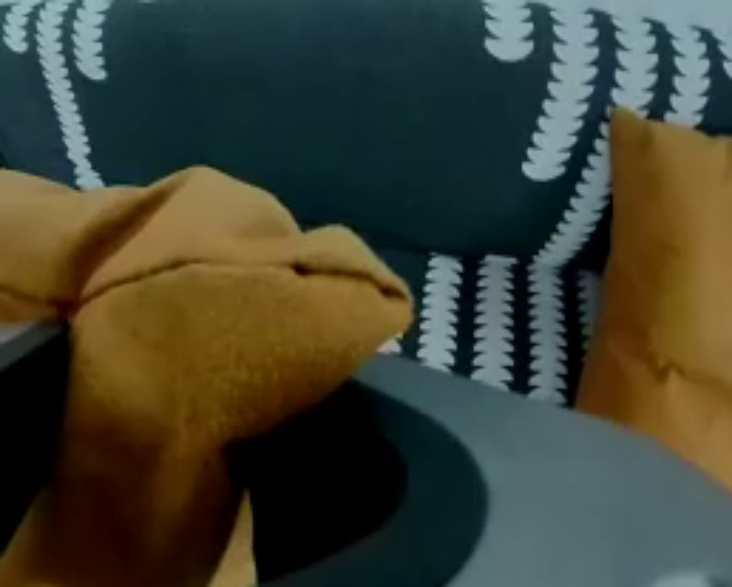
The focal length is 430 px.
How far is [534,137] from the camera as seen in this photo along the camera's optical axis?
17.77 inches

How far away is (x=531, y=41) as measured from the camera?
1.275 feet

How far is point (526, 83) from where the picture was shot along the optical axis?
41.1 centimetres

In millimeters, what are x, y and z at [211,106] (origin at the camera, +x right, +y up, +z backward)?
(-164, 207, -434)

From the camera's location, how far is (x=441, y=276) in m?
0.609

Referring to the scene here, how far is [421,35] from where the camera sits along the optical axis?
38.1 cm

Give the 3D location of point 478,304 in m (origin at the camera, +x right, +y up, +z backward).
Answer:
(0.139, -0.017, -0.595)

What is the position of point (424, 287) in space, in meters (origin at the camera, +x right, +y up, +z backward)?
(0.073, 0.006, -0.596)

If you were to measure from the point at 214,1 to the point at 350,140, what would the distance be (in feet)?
0.709

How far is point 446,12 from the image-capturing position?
0.377m

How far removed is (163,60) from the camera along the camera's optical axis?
385 millimetres

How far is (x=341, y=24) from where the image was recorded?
0.371m

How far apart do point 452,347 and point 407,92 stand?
30.0 cm

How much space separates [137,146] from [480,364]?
1.667 feet

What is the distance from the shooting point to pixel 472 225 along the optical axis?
0.565 meters

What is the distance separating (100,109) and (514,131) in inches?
19.28

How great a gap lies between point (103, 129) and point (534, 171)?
530mm
